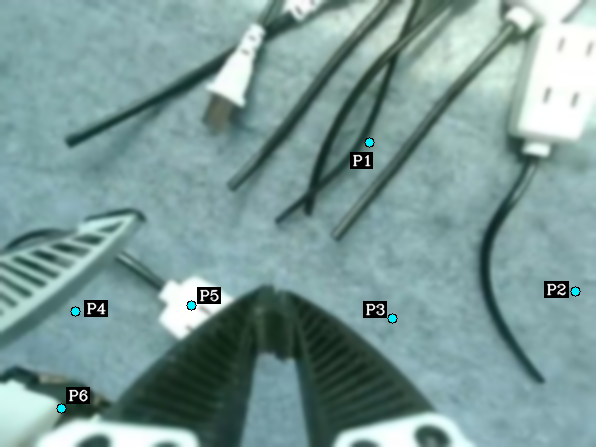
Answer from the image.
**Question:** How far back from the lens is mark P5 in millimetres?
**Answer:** around 214 mm

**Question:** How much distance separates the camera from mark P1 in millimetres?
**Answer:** around 214 mm

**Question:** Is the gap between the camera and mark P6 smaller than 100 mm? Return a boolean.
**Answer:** false

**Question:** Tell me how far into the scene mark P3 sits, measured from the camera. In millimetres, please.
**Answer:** around 226 mm

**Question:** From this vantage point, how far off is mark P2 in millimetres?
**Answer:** around 216 mm

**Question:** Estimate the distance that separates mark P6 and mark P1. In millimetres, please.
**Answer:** around 217 mm

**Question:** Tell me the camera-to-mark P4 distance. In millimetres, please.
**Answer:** around 240 mm

